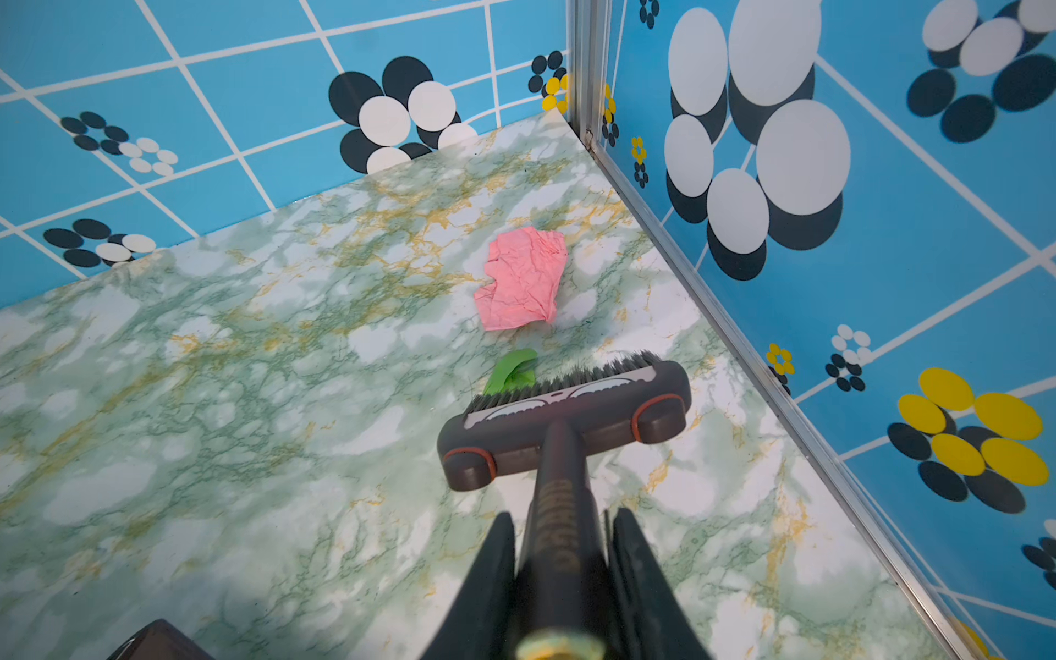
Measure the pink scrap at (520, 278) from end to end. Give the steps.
Real span ≈ 10.1 cm
Opposite edges: (509, 329), (532, 227)
Span in the image = √((532 − 509)² + (329 − 227)²) = 105 px
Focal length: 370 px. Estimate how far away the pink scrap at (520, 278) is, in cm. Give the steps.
Depth = focal length × real span ÷ span in the image = 370 × 10.1 ÷ 105 = 35.6 cm
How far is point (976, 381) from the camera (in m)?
0.229
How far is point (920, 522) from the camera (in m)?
0.297
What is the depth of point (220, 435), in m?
0.330
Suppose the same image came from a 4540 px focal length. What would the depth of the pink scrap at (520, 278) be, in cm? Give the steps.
Depth = focal length × real span ÷ span in the image = 4540 × 10.1 ÷ 105 = 436.7 cm
